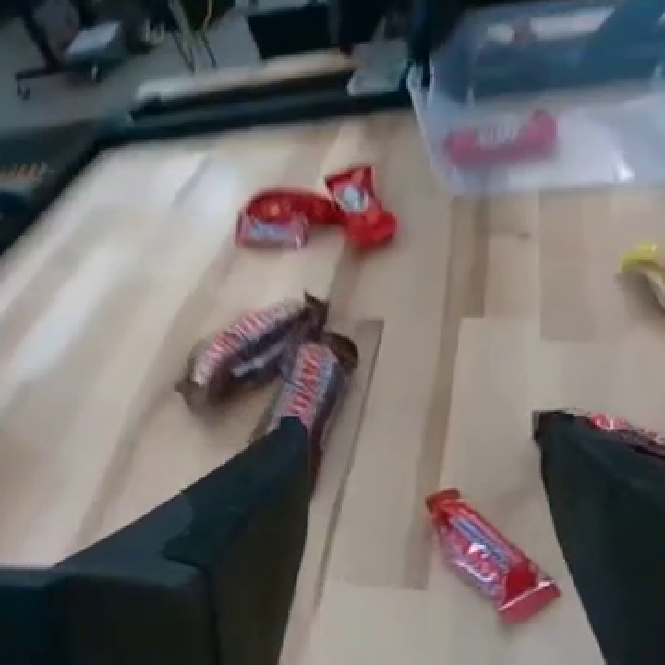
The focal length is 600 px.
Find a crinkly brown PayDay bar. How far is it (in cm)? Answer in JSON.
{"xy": [235, 359], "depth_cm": 31.9}
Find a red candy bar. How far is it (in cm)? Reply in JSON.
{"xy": [486, 556], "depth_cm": 22.7}
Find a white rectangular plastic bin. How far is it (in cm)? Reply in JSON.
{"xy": [573, 95], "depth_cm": 48.8}
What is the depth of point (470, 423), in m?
0.285
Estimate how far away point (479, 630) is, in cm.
21.9
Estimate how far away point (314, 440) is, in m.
0.284
